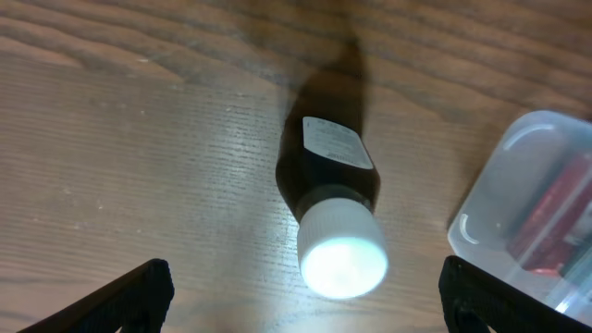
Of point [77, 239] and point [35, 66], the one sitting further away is point [77, 239].
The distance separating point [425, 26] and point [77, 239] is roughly 29 cm.
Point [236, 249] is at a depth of 24 cm.
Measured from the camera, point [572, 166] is 20 cm away.
